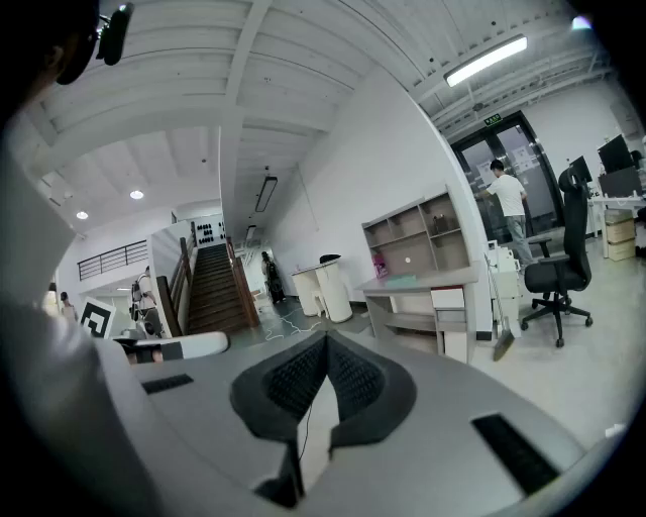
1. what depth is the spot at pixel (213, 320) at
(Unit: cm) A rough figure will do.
253 centimeters
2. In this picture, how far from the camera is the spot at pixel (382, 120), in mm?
1171 millimeters
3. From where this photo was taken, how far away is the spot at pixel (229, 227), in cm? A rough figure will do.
362 centimeters
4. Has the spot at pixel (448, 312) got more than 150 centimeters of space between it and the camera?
no
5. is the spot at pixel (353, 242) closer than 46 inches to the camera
no
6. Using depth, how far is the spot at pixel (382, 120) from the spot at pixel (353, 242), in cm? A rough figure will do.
141 centimeters
